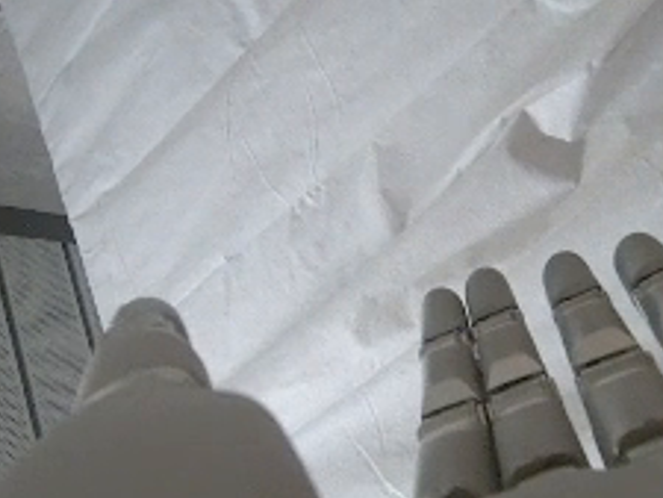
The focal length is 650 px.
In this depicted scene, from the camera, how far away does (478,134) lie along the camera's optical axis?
621 mm

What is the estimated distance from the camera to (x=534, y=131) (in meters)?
0.58

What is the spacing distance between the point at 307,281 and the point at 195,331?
0.17m

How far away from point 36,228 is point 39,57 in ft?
2.70

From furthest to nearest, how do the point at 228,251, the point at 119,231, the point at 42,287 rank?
the point at 42,287 → the point at 119,231 → the point at 228,251

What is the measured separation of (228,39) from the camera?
83.3cm

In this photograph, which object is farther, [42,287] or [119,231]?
[42,287]

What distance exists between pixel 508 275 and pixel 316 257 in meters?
0.23

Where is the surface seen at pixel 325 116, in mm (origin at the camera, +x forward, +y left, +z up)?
(731, 3, 129)

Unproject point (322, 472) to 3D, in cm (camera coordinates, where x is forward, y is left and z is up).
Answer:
(67.8, 0.8, -22.1)

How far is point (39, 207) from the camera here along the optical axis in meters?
1.82

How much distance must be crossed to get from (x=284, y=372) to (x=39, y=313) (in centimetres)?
117.0

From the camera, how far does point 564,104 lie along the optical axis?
0.57 m

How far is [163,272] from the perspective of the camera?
0.85m

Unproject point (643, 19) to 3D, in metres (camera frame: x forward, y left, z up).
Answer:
(0.548, -0.262, 0.174)

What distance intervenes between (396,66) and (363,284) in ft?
0.69

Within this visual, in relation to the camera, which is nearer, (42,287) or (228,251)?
(228,251)

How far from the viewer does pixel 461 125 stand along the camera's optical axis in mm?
642

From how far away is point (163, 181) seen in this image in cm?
86.4

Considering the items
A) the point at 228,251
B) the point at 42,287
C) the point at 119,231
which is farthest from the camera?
the point at 42,287

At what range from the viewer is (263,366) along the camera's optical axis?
725mm

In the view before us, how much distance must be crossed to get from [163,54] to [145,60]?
3.2 cm
